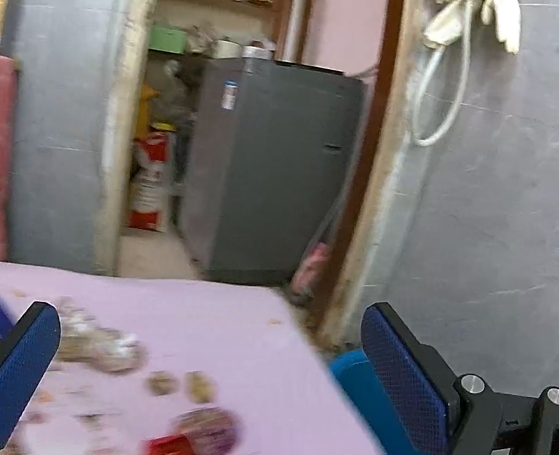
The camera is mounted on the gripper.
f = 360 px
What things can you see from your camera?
I can see a pale table with small blurry objects on it, a tall grey cabinet-like appliance, wooden frames, a grey wall, a hanging white hose and my dark gripper fingers.
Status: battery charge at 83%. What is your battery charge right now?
83%.
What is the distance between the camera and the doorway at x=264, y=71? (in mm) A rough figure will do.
1097 mm.
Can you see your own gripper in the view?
Yes, at the lower edges.
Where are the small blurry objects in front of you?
On the pale table.
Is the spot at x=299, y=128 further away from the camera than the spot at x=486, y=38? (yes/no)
Yes.
